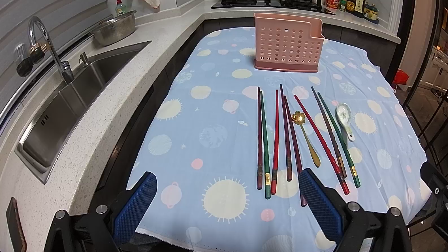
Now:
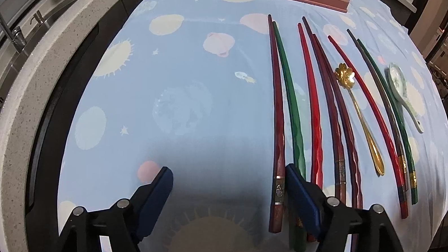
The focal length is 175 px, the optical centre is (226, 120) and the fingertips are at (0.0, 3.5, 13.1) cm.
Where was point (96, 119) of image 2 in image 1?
[164, 141]
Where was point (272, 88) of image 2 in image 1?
[257, 128]
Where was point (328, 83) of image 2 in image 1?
[286, 123]
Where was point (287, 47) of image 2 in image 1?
[266, 106]
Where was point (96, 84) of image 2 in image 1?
[161, 123]
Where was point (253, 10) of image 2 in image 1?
[250, 83]
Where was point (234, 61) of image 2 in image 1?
[238, 115]
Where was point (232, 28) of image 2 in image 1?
[238, 97]
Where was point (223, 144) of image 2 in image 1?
[232, 152]
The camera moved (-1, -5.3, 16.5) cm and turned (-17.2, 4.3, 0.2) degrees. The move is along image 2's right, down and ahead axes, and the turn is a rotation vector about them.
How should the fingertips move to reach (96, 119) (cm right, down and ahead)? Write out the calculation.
In image 1: (164, 141)
Lens distortion: too large to triangulate
Depth by eye ≈ 14.1 cm
Right of the camera ≈ -13.1 cm
Down from the camera ≈ 0.0 cm
Offset = (right, down, depth) − fingertips = (-13.1, 0.0, 14.1) − (0.0, 3.5, 13.1) = (-13.1, -3.5, 1.0) cm
Between the fingers? no
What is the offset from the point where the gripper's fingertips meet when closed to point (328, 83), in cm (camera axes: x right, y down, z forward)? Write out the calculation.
In image 1: (286, 123)
Lens distortion: too large to triangulate
Depth by eye ≈ 14.9 cm
Right of the camera ≈ 10.1 cm
Down from the camera ≈ -3.6 cm
Offset = (right, down, depth) − fingertips = (10.1, -3.6, 14.9) − (0.0, 3.5, 13.1) = (10.1, -7.1, 1.8) cm
Between the fingers? no
